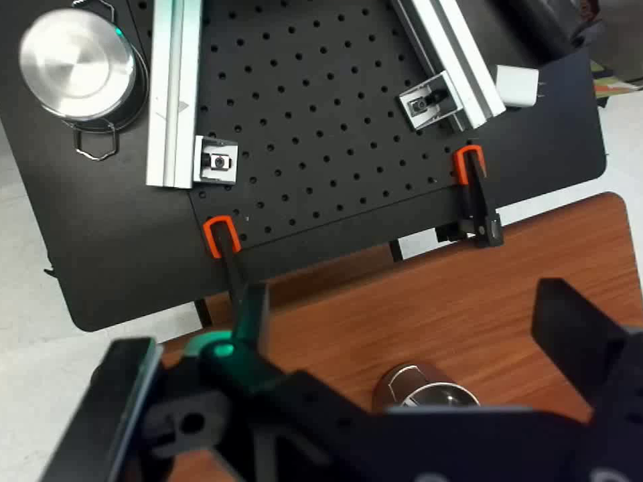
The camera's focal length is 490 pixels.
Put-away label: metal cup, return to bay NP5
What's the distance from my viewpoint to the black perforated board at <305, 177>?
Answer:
49.9 cm
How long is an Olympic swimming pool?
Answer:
50 metres
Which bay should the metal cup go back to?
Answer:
Bay NP5
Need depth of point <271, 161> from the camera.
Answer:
49.1 cm
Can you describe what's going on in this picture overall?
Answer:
A black work surface with a grid of holes has metal rails, orange-tipped clamps and a shiny lidded pot on it. Beside it is a reddish-brown wooden surface with a metal cup, and dark gripper parts show along the bottom of the view.
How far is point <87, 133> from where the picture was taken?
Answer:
46.1 cm
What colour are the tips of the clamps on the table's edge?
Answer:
Orange
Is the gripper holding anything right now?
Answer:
No, it looks empty
